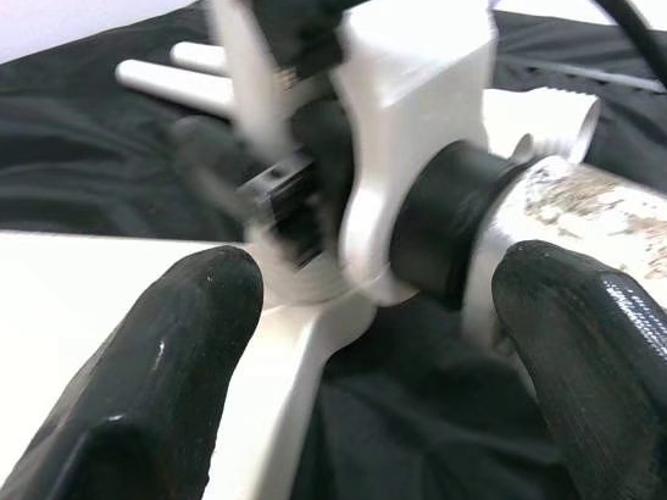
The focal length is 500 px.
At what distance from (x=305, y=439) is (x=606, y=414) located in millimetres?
174

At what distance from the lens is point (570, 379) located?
0.237 ft

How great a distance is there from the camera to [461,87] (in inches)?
5.37

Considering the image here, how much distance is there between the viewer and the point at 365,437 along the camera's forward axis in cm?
22.2

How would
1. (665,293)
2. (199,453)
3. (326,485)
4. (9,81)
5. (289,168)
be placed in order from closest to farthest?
(199,453), (665,293), (289,168), (326,485), (9,81)

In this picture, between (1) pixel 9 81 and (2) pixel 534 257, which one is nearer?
(2) pixel 534 257

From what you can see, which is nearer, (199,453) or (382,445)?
(199,453)

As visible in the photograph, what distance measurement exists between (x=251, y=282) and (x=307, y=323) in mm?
128

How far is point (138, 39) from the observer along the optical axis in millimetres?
564

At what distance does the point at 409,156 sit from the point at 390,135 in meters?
0.010

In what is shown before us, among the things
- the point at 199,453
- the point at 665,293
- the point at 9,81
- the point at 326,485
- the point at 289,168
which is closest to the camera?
the point at 199,453

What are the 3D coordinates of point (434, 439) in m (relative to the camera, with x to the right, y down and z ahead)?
(0.044, 0.083, 0.218)

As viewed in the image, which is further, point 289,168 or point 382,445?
point 382,445

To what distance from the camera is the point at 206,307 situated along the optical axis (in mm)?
74

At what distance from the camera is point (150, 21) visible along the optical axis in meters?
0.582

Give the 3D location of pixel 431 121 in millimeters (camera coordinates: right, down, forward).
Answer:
(26, -35, 133)

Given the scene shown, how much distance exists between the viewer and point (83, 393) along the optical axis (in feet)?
0.191

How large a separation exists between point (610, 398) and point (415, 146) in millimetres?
85

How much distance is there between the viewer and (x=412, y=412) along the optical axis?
0.747ft

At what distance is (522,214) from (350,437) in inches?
5.54

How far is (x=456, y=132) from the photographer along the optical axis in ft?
0.472

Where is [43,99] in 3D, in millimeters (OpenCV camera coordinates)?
(-278, -144, 469)

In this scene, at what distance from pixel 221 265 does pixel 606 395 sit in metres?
0.062
